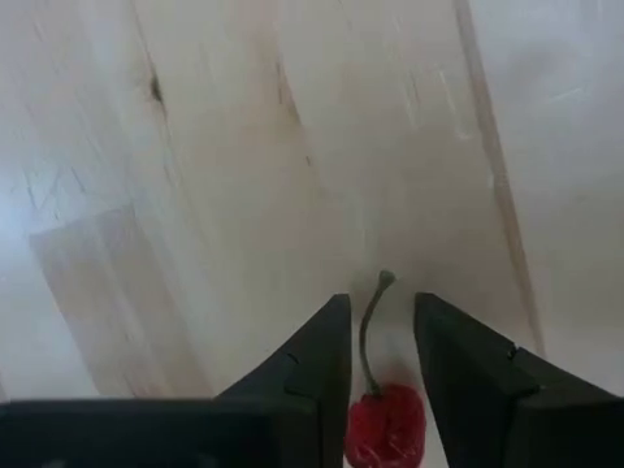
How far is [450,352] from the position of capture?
3.08 inches

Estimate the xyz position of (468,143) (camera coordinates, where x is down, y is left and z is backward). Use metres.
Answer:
(-0.019, -0.033, -0.086)

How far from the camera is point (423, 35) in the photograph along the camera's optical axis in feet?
0.273

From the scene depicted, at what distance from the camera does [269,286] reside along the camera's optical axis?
10.4cm

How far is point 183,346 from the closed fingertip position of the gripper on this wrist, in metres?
0.054

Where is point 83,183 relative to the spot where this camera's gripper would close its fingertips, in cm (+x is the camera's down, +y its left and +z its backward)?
(-3.2, 7.6, -0.2)

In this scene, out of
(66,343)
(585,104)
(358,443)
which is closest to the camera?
(585,104)

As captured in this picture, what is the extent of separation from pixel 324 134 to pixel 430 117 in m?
0.023

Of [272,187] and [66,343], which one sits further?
[66,343]

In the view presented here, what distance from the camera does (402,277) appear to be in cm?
9.6

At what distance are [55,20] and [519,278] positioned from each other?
0.395 feet

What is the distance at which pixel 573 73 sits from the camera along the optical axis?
0.257 ft

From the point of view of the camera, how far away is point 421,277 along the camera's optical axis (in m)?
0.095

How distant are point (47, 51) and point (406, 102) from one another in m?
0.085

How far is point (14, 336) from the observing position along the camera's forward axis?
12.7cm

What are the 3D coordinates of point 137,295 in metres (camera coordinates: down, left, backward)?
(0.016, 0.046, -0.114)

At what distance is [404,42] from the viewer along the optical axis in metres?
0.084

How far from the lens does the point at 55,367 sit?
12.6 cm

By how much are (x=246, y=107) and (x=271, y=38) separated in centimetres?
1.5

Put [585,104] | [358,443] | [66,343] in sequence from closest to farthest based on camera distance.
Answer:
[585,104] → [358,443] → [66,343]

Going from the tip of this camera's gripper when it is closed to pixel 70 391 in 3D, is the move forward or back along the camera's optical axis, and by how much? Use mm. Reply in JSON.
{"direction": "forward", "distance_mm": 20}

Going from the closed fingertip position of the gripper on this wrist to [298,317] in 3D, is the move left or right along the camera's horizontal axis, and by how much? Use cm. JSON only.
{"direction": "left", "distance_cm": 2.2}

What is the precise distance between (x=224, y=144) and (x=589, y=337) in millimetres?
93

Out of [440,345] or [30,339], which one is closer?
[440,345]

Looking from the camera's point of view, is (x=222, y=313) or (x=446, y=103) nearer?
(x=446, y=103)

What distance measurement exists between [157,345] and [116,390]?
22 millimetres

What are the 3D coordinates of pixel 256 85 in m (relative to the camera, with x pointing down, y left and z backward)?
(-0.032, 0.012, -0.093)
